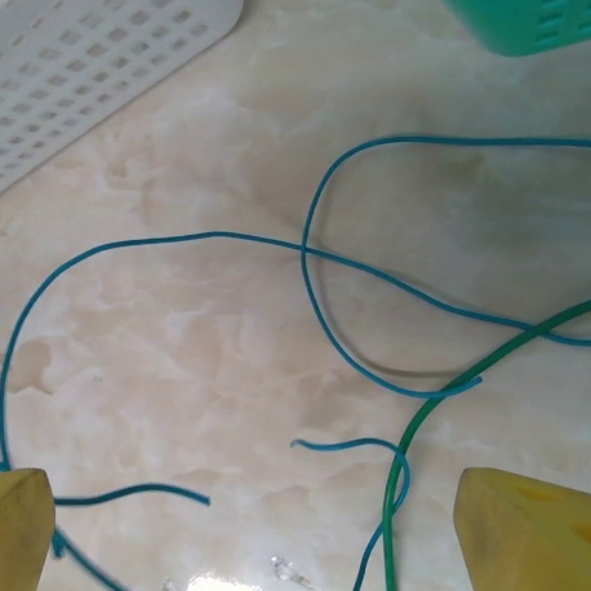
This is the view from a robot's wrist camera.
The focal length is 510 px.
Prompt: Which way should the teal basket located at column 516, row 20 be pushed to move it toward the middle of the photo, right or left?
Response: left

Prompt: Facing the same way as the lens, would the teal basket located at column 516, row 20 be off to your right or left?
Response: right

